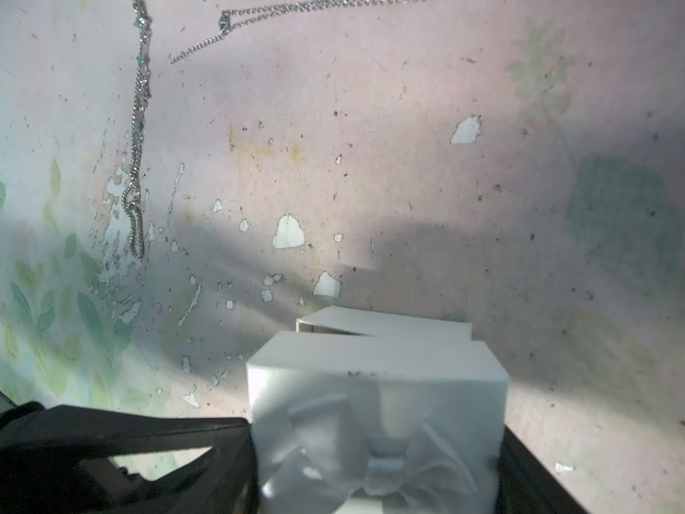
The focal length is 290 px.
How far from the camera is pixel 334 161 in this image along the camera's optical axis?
14.9cm

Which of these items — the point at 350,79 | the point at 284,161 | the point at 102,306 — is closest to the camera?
the point at 350,79

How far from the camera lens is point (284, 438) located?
0.074 meters

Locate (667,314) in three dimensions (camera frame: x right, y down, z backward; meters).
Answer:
(0.116, 0.019, -0.093)

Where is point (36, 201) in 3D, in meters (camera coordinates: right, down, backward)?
(-0.278, -0.047, -0.290)

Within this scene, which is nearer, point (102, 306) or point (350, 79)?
point (350, 79)

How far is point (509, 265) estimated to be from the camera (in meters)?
0.115

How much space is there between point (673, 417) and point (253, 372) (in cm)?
14.7

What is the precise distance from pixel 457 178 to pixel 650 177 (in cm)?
6.5

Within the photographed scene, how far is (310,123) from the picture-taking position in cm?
15.4

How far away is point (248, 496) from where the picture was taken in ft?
0.257

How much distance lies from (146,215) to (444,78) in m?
0.213

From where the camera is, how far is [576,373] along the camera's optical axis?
10.7 centimetres

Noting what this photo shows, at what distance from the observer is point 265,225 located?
6.79 inches

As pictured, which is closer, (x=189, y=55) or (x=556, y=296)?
(x=556, y=296)

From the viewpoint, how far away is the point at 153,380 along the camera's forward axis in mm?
237

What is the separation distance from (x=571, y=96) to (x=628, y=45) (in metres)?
0.020
